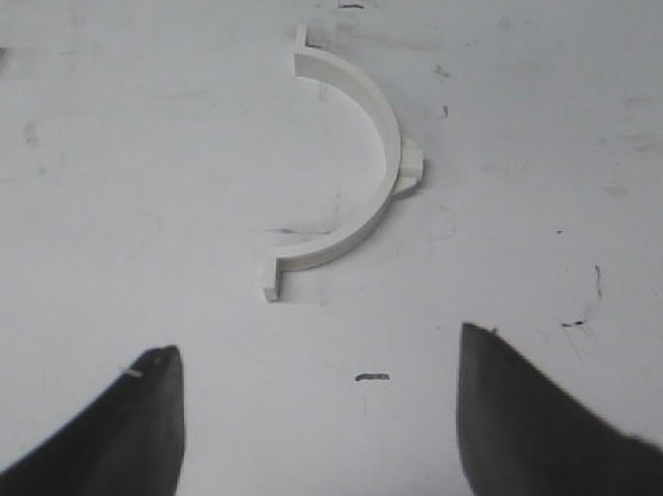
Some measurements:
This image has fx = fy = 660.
Given pixel 509,154 and pixel 123,484, the farther one from the lens is pixel 509,154.
Measured from the camera, pixel 632,449 is 81mm away.
The distance from the camera to pixel 58,184 is 343mm.
Pixel 87,262 sits 329mm from the camera.
Pixel 494,79 appears at a camera distance of 370mm.
The camera sees pixel 200,41 at a depth of 378mm.
